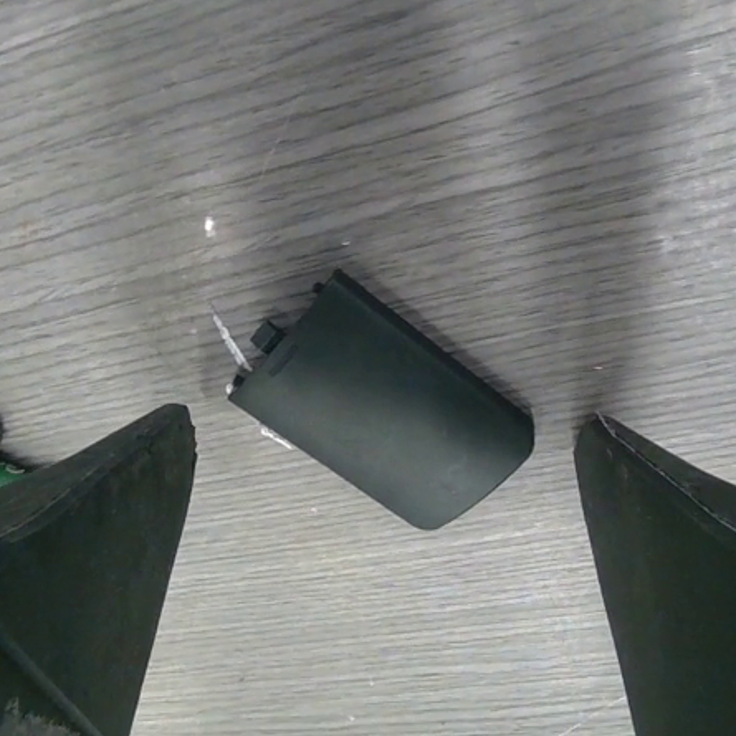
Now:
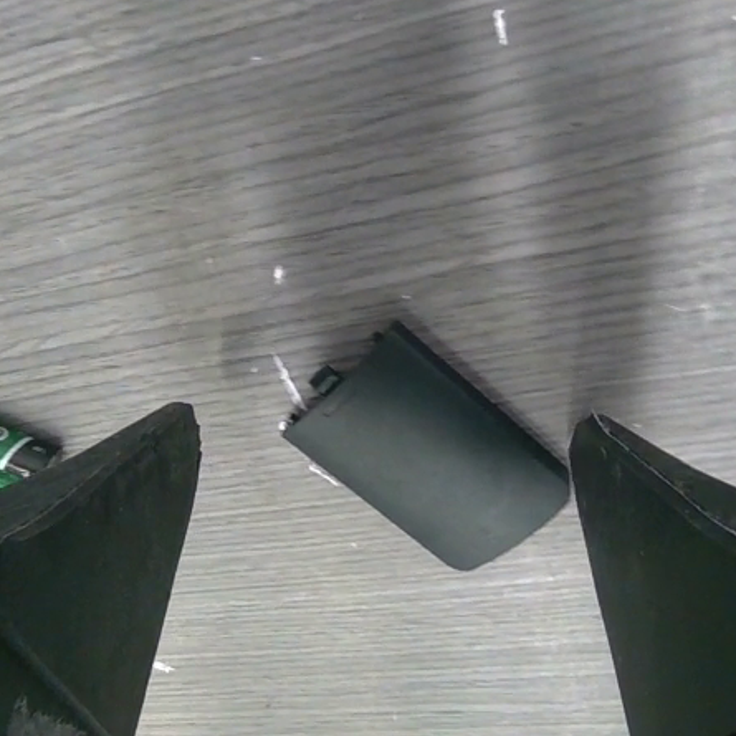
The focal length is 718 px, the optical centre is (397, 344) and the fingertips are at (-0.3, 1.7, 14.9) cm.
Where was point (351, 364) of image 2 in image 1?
[293, 319]
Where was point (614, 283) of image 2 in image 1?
[564, 216]
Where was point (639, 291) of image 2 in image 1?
[590, 224]
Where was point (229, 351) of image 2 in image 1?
[164, 312]
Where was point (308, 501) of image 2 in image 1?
[262, 466]
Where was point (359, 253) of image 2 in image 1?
[292, 198]
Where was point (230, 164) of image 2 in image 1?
[146, 107]
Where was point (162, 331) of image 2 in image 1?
[93, 295]
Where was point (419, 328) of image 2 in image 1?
[362, 276]
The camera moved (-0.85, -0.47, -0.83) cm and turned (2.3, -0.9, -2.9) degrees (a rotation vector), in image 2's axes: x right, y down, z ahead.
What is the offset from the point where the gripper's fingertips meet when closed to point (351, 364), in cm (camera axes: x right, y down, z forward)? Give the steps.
Match in image 1: (293, 319)
Lens distortion: small
With the camera's turn undone = (293, 319) rotated by (-2.3, 0.9, 2.9) degrees = (305, 343)
Parallax in x = 305 - 351 = -46 px
Pixels from centre = 305 - 397 = -92 px
Depth = (focal length * move right - pixels from centre * move ahead) / parallax = (718 * (-0.85) - (-92) * (-0.83)) / (-46) = (-610.3 - 76.36) / (-46) = -686.66 / (-46) = 14.9 cm
Right of the camera = (x - centre x) * depth / focal length = (351 - 397) * 14.9 / 718 = -1.0 cm
Down from the camera = (y - centre y) * depth / focal length = (364 - 344) * 14.9 / 718 = 0.4 cm
From the fingertips = (right, down, depth) - fingertips = (-1.0, 0.4, 14.9) - (-0.3, 1.7, 14.9) = (-0.7, -1.3, 0.0) cm
Would closing now pinch that exact spot? maybe
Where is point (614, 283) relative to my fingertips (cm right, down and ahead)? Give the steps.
Match in image 1: (564, 216)
Lens distortion: small
With the camera's turn undone = (564, 216) rotated by (-2.3, 0.9, 2.9) degrees = (580, 254)
Parallax in x = 580 - 614 = -34 px
Pixels from centre = 580 - 397 = 183 px
Depth = (focal length * move right - pixels from centre * move ahead) / parallax = (718 * (-0.85) - 183 * (-0.83)) / (-34) = (-610.3 - (-151.89)) / (-34) = -458.41 / (-34) = 13.5 cm
Right of the camera = (x - centre x) * depth / focal length = (614 - 397) * 13.5 / 718 = 4.1 cm
Down from the camera = (y - centre y) * depth / focal length = (283 - 344) * 13.5 / 718 = -1.1 cm
From the fingertips = (right, down, depth) - fingertips = (4.1, -1.1, 13.5) - (-0.3, 1.7, 14.9) = (4.4, -2.8, -1.4) cm
Would closing now pinch that exact spot? no
